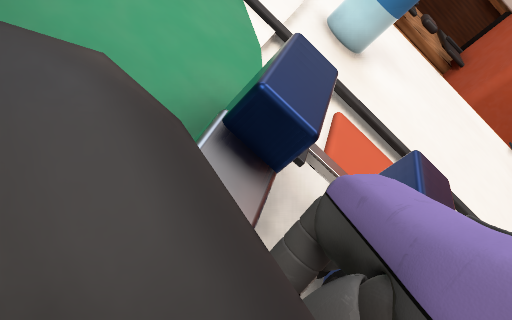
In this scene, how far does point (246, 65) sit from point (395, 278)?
0.904 feet

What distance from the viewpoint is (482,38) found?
175.5 cm

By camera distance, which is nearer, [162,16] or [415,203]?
[415,203]

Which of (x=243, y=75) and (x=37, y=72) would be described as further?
(x=243, y=75)

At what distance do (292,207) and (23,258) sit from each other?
25.1 centimetres

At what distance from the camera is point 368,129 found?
45.4 centimetres

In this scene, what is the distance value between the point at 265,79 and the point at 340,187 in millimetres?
68

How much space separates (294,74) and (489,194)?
58.5 cm

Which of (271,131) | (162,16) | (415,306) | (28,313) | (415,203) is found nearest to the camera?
(28,313)

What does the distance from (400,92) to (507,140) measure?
1.128 meters

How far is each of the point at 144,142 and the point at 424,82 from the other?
89.5 centimetres

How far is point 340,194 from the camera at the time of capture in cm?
11.8

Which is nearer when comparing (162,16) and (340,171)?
(340,171)

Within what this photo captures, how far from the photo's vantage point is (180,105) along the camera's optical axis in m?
0.242

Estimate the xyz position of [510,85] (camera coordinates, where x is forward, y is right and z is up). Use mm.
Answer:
(1416, 906, 265)

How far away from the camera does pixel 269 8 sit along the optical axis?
0.449m

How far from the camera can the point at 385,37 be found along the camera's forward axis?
2.773ft

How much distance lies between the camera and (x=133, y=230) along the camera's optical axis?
28 mm

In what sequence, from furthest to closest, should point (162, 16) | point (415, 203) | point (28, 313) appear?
point (162, 16) → point (415, 203) → point (28, 313)

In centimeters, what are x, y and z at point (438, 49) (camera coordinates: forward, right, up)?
(184.7, 84.7, 51.3)

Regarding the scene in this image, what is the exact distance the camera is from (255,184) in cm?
17.0

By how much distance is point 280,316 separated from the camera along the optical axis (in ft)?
0.117

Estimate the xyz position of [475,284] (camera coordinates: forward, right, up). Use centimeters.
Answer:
(6.2, 3.4, -1.9)
